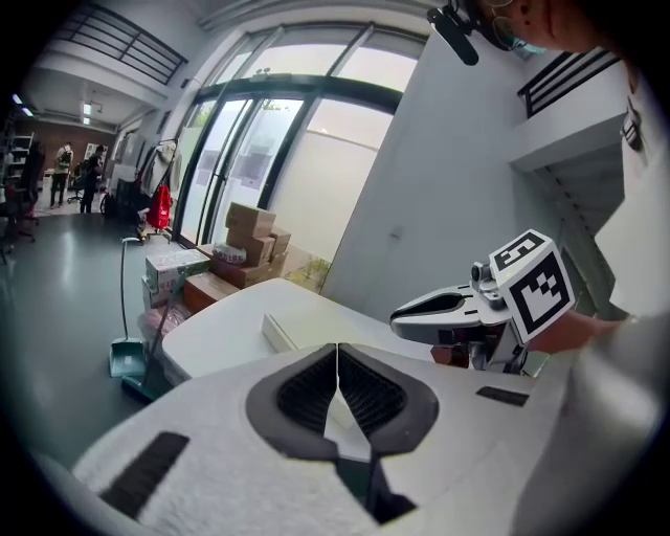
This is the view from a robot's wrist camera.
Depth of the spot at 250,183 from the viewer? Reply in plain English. The spot at 250,183 lies at roughly 1.60 m from the camera.
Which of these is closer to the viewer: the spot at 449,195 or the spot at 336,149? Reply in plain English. Of the spot at 449,195 and the spot at 336,149, the one in front from the camera's view is the spot at 449,195.
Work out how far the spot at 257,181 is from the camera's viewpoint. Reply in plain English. The camera is separated from the spot at 257,181 by 1.58 m.
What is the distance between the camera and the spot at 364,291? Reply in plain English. In this image, the depth of the spot at 364,291 is roughly 1.27 m.
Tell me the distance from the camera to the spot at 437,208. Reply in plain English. Measured from the camera, the spot at 437,208 is 1.08 m away.
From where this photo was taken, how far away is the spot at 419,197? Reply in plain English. The spot at 419,197 lies at roughly 1.09 m from the camera.
